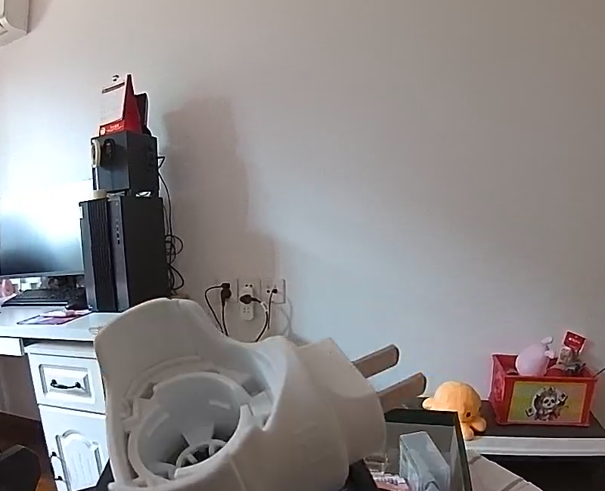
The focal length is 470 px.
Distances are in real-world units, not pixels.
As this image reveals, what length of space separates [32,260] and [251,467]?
1.92m

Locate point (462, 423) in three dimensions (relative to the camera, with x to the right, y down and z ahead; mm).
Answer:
(473, 484, 1212)

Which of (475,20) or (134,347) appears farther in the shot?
(475,20)

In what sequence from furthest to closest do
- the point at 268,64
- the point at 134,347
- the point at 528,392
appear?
the point at 268,64 > the point at 528,392 > the point at 134,347

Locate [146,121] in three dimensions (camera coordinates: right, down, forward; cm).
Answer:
(-53.6, -46.1, 156.6)

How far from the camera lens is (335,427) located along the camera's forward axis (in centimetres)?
8.5

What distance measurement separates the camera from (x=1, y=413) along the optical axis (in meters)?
2.03

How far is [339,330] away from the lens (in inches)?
62.28

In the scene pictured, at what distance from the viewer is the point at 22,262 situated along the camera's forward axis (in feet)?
5.49

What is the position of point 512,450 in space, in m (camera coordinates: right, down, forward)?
(0.599, 0.526, 1.102)

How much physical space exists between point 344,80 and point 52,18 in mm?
1413

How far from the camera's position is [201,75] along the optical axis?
1662 mm

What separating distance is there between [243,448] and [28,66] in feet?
7.77

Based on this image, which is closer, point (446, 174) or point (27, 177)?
point (446, 174)

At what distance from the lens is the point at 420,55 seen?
150.1 cm

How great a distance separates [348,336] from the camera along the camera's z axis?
5.166 feet

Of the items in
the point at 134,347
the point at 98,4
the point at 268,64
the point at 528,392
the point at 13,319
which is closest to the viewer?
the point at 134,347

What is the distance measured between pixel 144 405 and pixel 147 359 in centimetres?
1.0

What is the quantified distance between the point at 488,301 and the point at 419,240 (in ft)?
1.01

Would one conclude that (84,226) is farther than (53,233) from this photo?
No

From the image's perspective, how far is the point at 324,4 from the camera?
1.56 meters

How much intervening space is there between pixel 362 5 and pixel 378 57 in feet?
0.71

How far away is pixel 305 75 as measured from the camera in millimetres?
1584
